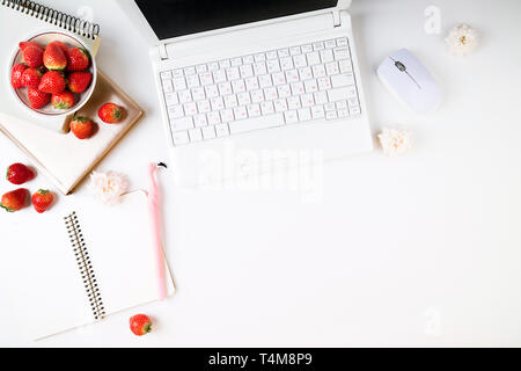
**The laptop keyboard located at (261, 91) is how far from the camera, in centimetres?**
77.7cm

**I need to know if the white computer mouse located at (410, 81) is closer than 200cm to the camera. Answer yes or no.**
Yes

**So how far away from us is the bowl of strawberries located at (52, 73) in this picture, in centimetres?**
74.4cm

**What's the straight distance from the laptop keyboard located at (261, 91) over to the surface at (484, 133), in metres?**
0.308m

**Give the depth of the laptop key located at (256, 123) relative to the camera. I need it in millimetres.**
777mm

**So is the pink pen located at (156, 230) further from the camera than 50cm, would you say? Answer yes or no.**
Yes

